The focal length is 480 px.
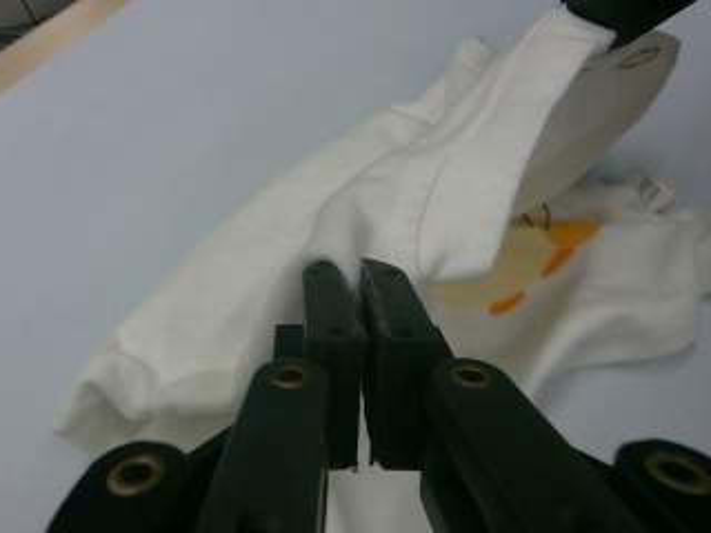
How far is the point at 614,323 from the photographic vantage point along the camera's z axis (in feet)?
0.666

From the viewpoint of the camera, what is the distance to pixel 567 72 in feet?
0.403

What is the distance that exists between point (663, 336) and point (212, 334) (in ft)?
0.580

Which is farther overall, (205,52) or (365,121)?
(205,52)

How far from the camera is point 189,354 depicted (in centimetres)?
18.3

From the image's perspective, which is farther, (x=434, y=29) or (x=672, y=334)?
(x=434, y=29)

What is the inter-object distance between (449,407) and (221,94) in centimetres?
29.1

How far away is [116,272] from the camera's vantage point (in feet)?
0.762

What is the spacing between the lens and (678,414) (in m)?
0.184

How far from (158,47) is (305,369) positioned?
0.357 metres

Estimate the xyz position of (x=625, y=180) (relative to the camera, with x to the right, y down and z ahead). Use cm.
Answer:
(12.9, -4.1, 24.5)

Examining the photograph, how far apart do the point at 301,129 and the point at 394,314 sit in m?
0.217

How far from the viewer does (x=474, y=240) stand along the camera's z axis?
10.1 centimetres

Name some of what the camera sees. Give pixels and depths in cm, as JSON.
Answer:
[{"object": "small label", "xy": [649, 192], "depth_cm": 24.0}, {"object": "white cloth", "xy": [418, 209], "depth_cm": 10.5}]

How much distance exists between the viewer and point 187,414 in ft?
0.577

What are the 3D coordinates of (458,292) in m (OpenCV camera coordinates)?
(0.044, 0.011, 0.213)

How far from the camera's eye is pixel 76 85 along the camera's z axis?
32.7 centimetres

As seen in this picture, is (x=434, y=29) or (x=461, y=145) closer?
(x=461, y=145)
